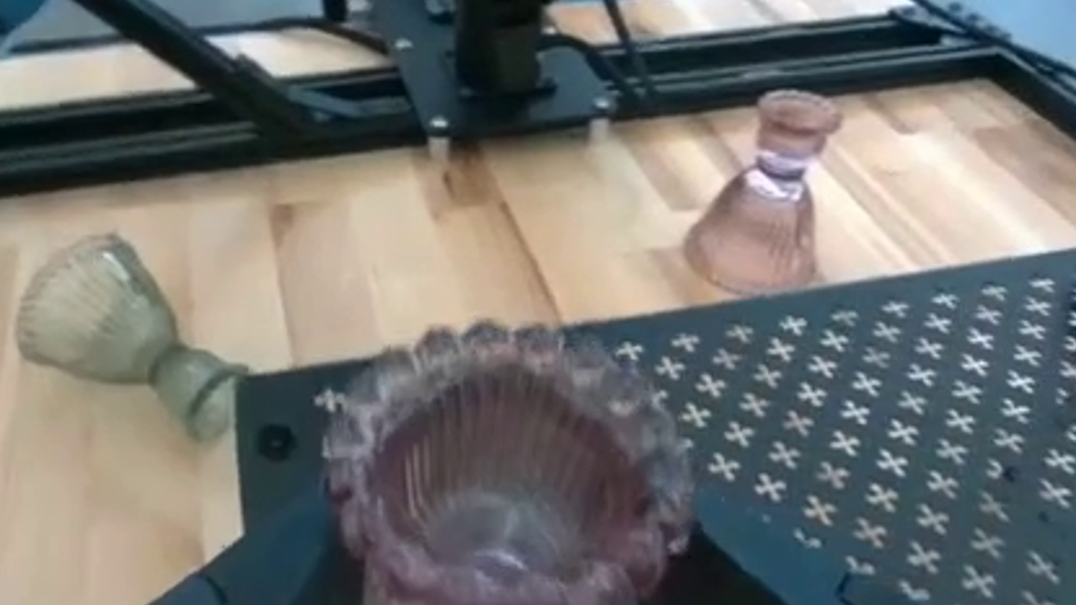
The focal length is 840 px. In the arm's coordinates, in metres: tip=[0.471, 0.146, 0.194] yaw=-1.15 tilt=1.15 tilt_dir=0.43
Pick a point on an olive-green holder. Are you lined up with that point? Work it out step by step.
Olive-green holder: at (122, 329)
Going straight down, the gripper lands at: (505, 497)
Error right in the image ~ -0.150 m
Error up in the image ~ 0.209 m
Image right, in the arm's axes = (cos(yaw), sin(yaw)) = (cos(-1.15), sin(-1.15)) = (0.408, -0.913)
Image up, in the arm's axes = (-sin(yaw), cos(yaw)) = (0.913, 0.408)
Move = error right * image right + error up * image up = -0.150 * (0.408, -0.913) + 0.209 * (0.913, 0.408) = (0.130, 0.222) m
New position = tip + move = (0.471, 0.146) + (0.130, 0.222) = (0.601, 0.368) m
Distance to move = sqrt(0.130**2 + 0.222**2) = 0.257 m
Lined up (within 0.02 m)? 0.257 >= 0.02, so no
